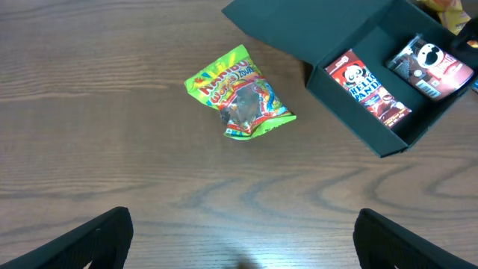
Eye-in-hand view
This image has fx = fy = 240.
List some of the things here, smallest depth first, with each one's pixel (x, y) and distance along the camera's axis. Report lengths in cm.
pink brown snack box: [432, 71], 37.5 cm
pink brown snack box: [349, 71], 39.5 cm
dark green box: [317, 32], 40.8 cm
green candy bag: [249, 107], 41.1 cm

